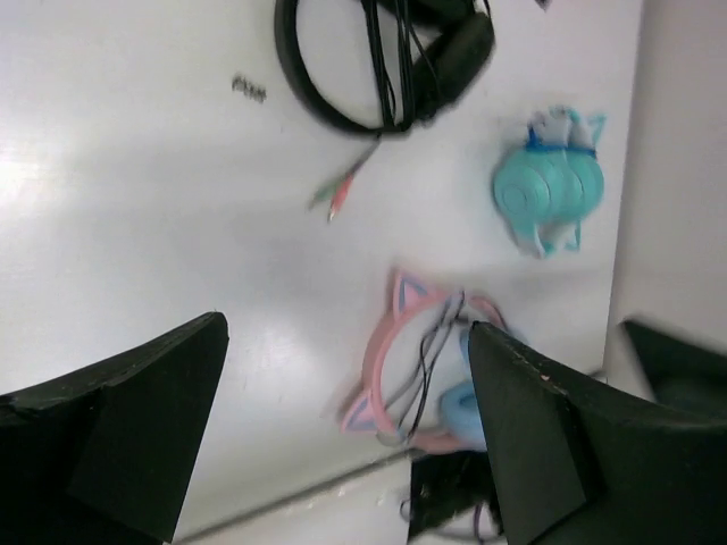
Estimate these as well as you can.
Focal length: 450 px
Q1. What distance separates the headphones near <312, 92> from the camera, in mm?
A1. Approximately 369 mm

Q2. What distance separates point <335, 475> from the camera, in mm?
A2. Approximately 476 mm

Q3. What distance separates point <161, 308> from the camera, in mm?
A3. Approximately 355 mm

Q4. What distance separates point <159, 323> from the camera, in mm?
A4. Approximately 356 mm

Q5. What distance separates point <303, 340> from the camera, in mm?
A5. Approximately 427 mm

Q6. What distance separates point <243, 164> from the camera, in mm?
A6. Approximately 367 mm

